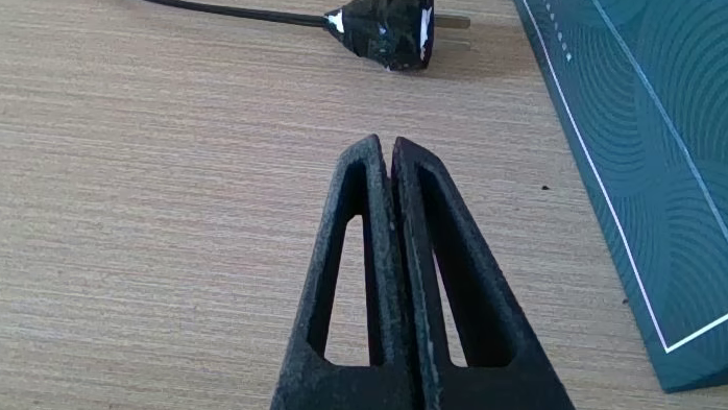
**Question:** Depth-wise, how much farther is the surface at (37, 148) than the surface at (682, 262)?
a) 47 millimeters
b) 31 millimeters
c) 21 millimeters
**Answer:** a

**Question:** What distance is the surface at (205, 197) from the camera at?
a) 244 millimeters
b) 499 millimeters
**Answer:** a

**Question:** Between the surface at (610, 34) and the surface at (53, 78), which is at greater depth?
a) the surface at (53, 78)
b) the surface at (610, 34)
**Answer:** a

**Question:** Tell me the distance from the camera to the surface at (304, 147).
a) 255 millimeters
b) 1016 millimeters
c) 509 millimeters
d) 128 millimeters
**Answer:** a

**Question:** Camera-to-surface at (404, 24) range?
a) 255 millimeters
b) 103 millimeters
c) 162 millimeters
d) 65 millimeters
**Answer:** a

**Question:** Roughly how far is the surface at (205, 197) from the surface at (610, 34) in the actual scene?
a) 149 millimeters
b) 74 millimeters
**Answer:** a

